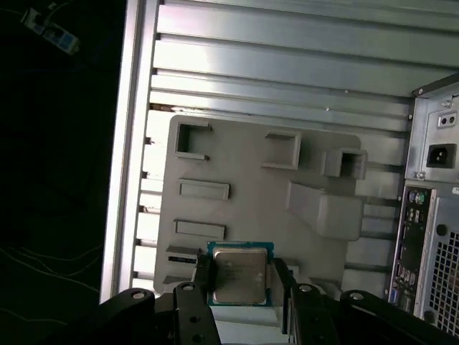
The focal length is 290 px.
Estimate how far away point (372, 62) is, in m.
0.320
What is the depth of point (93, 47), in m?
1.128
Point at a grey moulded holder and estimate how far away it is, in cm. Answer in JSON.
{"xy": [346, 162], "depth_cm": 31.1}
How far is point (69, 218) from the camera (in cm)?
117.5
